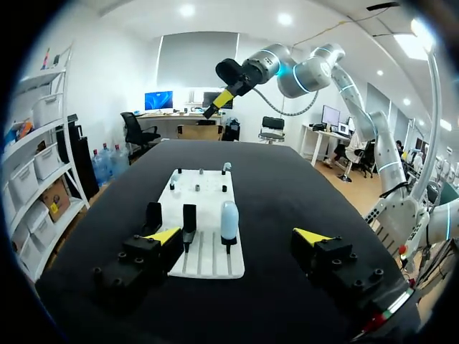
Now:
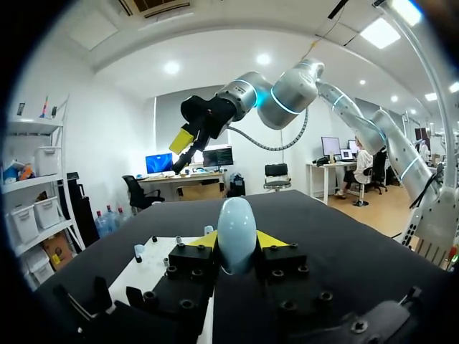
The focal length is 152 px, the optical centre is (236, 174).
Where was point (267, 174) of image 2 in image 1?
[263, 125]
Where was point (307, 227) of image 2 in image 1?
[296, 178]
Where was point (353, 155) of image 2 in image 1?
[350, 132]
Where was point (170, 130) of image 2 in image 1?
[173, 68]
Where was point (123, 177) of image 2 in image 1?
[121, 114]
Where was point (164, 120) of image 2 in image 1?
[169, 59]
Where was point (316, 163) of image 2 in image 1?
[312, 127]
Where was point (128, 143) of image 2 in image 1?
[129, 81]
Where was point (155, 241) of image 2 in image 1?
[180, 172]
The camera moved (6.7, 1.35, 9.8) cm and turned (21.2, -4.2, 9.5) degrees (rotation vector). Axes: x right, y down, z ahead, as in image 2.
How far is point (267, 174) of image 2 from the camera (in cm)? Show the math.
Same point in image 1: (263, 125)
Lens distortion: small
Corrected for the turn = (263, 125) rotated by (-21.2, 4.2, -9.5) degrees = (269, 178)
Shift in y = 178 - 174 = 4 px, too small to triangulate
Estimated depth ≈ 204.7 cm
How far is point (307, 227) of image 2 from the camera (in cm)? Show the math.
Same point in image 1: (296, 178)
Lens distortion: too large to triangulate
Estimated depth ≈ 30.2 cm
